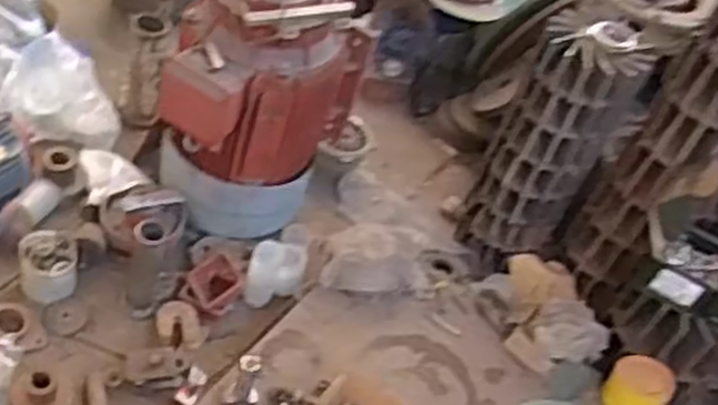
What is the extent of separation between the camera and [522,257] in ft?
7.011

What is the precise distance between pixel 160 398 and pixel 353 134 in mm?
821

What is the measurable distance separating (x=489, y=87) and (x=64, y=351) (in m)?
1.312

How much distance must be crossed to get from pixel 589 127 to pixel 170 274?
0.897 m

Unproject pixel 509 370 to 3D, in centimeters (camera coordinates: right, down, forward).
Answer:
(29.6, 34.1, 184.5)

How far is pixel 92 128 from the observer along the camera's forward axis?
2.084 meters

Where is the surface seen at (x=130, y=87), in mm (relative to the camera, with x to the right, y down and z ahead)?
(-577, -290, 2180)

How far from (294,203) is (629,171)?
698 millimetres

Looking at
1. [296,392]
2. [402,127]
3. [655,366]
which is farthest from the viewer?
[402,127]

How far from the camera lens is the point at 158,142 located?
1.985 metres

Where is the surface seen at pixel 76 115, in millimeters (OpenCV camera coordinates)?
(-688, -211, 2082)

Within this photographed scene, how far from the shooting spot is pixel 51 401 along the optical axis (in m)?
1.572

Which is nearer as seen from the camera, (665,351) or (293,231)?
(665,351)

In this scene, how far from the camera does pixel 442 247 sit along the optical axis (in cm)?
212.5

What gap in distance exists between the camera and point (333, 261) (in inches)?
72.00

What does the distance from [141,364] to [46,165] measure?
529mm

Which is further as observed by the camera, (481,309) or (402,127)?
(402,127)

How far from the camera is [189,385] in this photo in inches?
66.82

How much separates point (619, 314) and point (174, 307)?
2.987 feet

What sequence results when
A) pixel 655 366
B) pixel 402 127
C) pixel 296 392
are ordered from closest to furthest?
pixel 296 392 < pixel 655 366 < pixel 402 127

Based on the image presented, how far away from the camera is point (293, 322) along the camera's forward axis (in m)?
1.779

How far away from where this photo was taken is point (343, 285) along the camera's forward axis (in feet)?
6.040

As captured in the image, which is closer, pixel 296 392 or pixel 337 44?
pixel 296 392
